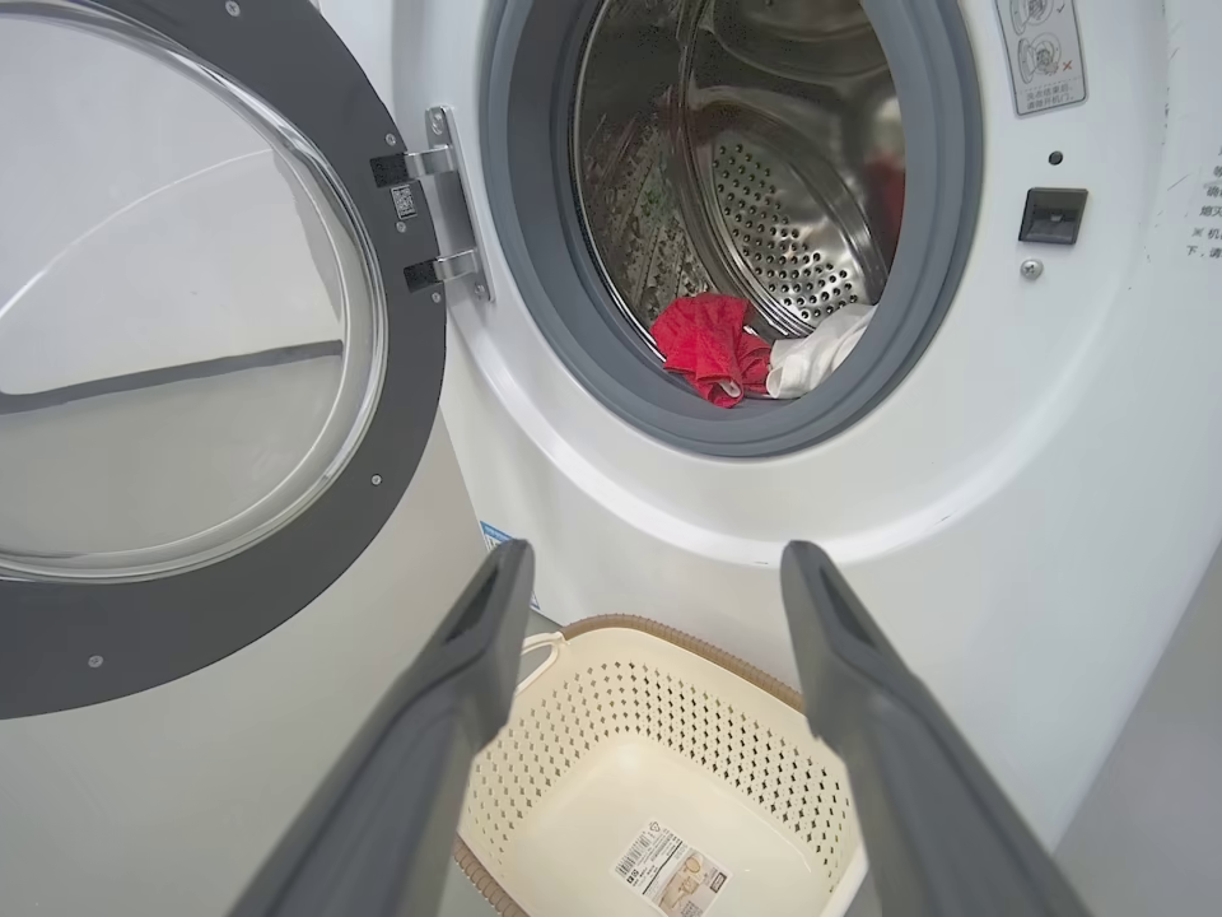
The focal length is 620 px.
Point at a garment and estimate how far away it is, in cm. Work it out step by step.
Pixel: (714, 352)
Edge pixels: (666, 368), (751, 333)
Size in the image = sqrt((751 - 666)**2 + (368 - 333)**2) = 92 px
Actual size ~ 8.0 cm
Distance = focal length * actual size / size in the image = 620 * 8.0 / 92 = 53.9 cm
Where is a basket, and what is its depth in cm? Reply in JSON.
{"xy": [657, 800], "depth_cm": 53.7}
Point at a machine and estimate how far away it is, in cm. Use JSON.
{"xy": [233, 231], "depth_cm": 39.8}
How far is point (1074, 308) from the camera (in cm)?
26.5
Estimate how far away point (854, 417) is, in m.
0.369
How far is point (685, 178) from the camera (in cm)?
67.9
